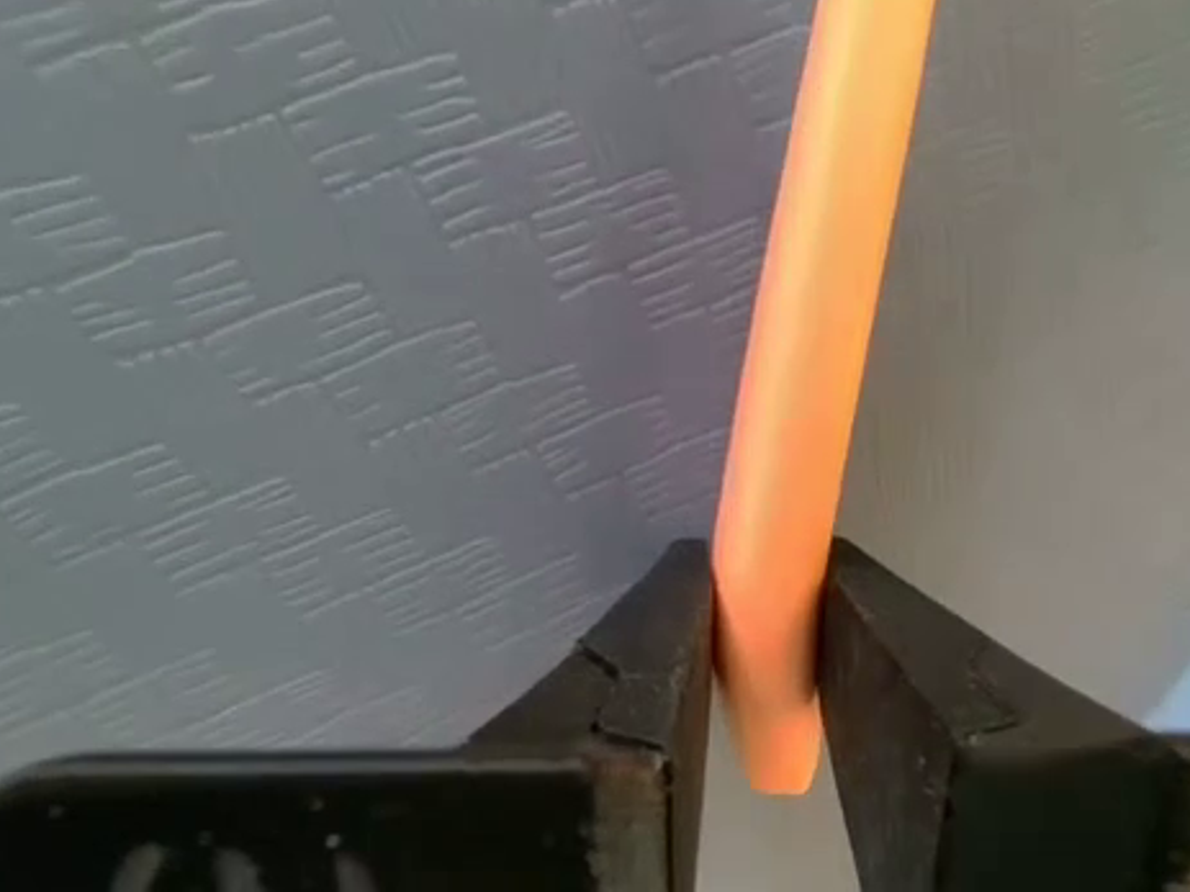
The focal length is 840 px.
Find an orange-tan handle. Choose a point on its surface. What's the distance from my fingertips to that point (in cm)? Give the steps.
Where the fingertips would meet: at (764, 572), depth ≈ 10.9 cm
Orange-tan handle: at (813, 353), depth ≈ 8.4 cm
Forward = object depth - fingertip depth = 8.4 - 10.9 = -2.5 cm
Right of the fingertips ≈ 0.2 cm
Down from the fingertips ≈ -2.6 cm
Distance = sqrt(forward^2 + right^2 + down^2) = sqrt((-2.5)^2 + 0.2^2 + (-2.6)^2) = 3.6 cm
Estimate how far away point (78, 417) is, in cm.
7.8
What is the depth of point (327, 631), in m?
0.097
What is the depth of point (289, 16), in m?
0.070
